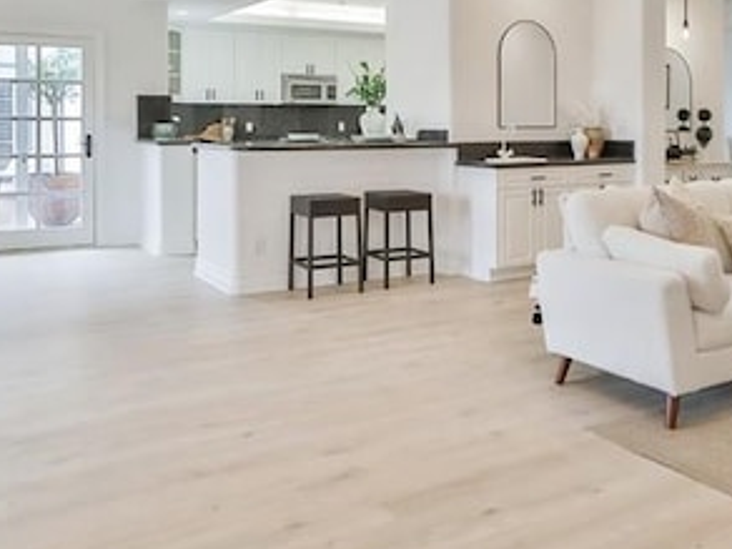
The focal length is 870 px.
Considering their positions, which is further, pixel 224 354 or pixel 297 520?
pixel 224 354

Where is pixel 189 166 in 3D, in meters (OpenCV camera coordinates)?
(-1.61, -1.02, 8.33)

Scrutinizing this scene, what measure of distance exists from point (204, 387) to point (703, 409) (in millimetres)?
2241

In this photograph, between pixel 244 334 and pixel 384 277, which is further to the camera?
pixel 384 277

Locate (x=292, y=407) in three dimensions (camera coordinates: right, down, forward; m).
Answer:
(-0.30, 0.56, 3.85)

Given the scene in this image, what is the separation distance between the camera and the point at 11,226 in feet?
29.0

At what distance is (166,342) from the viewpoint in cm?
509

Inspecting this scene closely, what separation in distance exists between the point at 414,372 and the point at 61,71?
6040 mm

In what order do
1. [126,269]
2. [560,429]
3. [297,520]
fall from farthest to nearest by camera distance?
[126,269] → [560,429] → [297,520]

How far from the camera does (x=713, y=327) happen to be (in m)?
3.41

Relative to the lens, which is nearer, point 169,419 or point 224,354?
point 169,419

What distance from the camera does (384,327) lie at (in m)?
5.25

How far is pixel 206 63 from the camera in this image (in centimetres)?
1067

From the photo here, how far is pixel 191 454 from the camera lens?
11.0ft

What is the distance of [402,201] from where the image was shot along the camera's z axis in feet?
21.1

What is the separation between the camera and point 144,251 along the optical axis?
344 inches

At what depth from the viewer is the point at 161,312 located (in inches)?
233

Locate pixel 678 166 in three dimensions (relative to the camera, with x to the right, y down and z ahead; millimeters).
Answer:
(3178, -1091, 8428)

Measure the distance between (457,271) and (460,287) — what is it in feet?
1.95

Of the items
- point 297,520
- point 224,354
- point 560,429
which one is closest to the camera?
point 297,520

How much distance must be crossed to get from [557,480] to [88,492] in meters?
1.55

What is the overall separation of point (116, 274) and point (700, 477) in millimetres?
5549

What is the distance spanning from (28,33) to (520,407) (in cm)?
680
